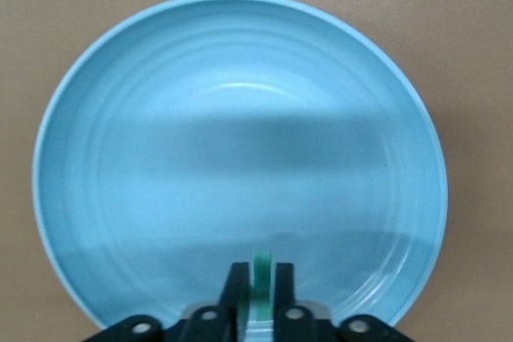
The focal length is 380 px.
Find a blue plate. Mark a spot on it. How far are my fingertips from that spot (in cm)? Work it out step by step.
Where the fingertips would meet: pixel (261, 285), depth ≈ 16.4 cm
Blue plate: pixel (230, 127), depth ≈ 19.3 cm
Forward = object depth - fingertip depth = 19.3 - 16.4 = 2.9 cm
Right of the fingertips ≈ -1.7 cm
Down from the fingertips ≈ -7.0 cm
Straight-line distance = √(forward² + right² + down²) = √(2.9² + (-1.7)² + (-7.0)²) = 7.8 cm
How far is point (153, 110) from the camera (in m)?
0.192
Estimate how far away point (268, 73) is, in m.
0.185
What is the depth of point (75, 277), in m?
0.194
